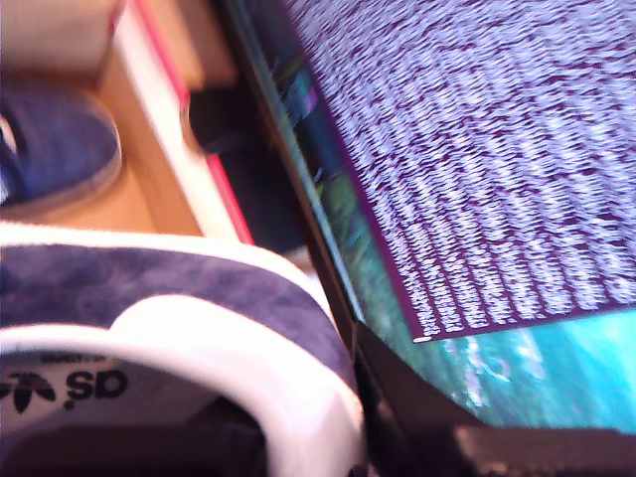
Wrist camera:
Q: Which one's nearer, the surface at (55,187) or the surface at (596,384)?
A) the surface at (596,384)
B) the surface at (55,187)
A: A
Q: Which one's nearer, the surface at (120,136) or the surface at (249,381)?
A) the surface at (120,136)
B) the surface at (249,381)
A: B
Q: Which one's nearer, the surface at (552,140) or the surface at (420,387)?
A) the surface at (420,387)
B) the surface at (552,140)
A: A
